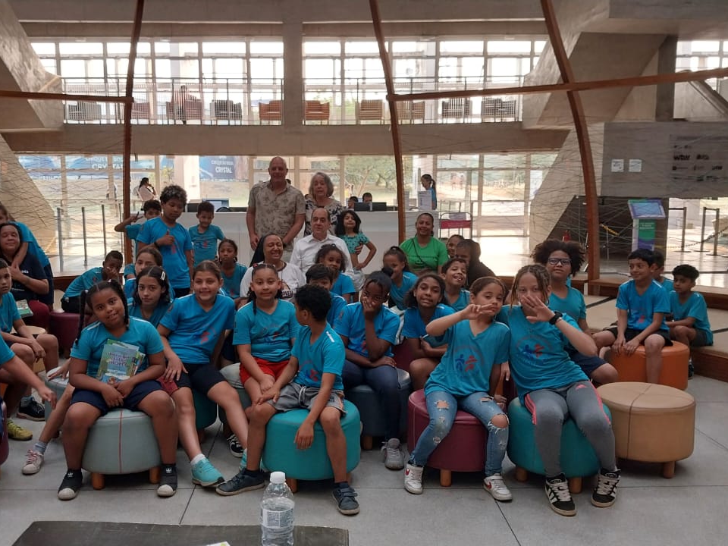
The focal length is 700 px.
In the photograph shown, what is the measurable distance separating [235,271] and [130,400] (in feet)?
7.82

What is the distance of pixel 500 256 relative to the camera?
1272 cm

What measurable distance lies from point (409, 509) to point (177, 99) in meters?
15.2

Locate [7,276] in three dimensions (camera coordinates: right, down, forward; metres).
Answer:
(-2.42, 0.02, 4.65)

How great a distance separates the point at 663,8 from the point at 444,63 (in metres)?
6.53

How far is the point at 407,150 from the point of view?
11615mm

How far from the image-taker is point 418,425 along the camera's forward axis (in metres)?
3.89

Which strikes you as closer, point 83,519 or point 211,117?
point 83,519

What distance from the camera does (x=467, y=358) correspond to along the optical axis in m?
3.89

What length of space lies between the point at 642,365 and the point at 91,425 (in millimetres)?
3968

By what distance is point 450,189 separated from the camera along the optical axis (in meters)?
18.6

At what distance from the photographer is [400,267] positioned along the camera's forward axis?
5.59 metres

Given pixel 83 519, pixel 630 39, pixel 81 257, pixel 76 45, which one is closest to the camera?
pixel 83 519

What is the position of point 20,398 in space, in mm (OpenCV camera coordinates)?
(-2378, 870, 4746)

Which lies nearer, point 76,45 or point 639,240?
point 639,240

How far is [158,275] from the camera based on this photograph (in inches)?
172

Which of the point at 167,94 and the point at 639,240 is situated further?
the point at 167,94

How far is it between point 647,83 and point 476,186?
1178cm

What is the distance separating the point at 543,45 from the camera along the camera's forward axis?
62.4 ft

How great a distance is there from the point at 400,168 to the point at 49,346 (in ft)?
15.0

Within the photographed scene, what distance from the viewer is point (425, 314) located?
447 cm

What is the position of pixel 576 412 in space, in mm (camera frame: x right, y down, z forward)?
(1090, 719, 3682)

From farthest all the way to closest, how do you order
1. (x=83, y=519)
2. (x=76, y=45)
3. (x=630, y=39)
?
(x=76, y=45) > (x=630, y=39) > (x=83, y=519)
